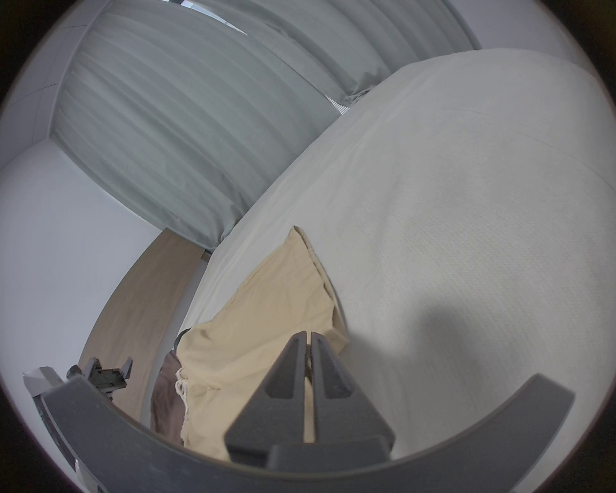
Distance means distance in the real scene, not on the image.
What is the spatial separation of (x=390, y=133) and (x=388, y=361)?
34.7cm

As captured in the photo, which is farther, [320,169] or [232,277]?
[232,277]

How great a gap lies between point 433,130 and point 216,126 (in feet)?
3.606

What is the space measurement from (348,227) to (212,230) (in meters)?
1.310

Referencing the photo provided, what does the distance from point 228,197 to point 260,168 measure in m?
0.306

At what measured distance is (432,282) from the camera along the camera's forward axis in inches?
3.80

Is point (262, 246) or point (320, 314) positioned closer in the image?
point (320, 314)

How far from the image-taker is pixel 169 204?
103.7cm

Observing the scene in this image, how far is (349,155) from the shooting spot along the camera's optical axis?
33.5 centimetres

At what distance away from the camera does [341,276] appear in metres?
0.166

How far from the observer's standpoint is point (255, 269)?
0.341 m

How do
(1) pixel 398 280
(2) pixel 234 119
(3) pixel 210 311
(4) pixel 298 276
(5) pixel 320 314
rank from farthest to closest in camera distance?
(2) pixel 234 119 → (3) pixel 210 311 → (4) pixel 298 276 → (5) pixel 320 314 → (1) pixel 398 280

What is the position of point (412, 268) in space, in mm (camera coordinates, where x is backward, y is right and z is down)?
(-113, 79, 16)

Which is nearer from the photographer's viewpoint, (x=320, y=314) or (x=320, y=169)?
(x=320, y=314)

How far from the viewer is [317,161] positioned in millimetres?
496

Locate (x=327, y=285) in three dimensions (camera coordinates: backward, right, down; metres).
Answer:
(-0.165, 0.019, 0.039)

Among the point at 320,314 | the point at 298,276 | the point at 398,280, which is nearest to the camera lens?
the point at 398,280

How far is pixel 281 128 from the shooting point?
85.3cm

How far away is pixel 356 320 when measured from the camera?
12.5 centimetres

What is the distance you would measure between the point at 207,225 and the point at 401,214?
137.8 cm

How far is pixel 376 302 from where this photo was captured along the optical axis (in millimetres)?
122

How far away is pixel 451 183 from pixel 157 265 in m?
1.432

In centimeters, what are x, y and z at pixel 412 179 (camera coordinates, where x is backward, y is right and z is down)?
(-15.9, 11.7, -7.5)
